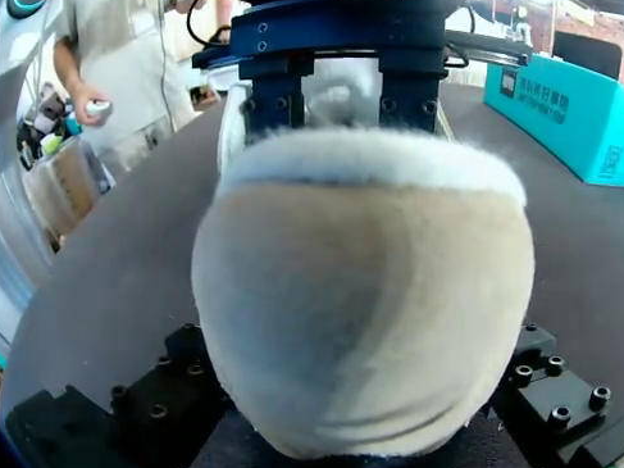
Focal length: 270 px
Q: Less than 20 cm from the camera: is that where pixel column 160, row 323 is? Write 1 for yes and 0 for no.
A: 1
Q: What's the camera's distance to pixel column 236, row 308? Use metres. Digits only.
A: 0.047
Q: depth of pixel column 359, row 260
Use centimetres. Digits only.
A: 4.3
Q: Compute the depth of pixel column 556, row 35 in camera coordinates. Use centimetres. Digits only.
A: 236.6
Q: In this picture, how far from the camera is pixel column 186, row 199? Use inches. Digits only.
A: 10.2
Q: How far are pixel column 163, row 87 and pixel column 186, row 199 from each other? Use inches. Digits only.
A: 27.3
